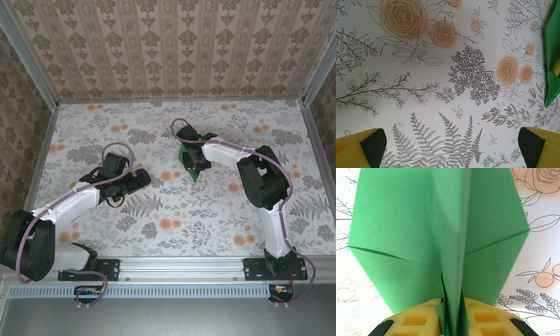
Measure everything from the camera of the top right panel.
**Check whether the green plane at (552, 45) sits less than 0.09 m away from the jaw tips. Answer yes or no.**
no

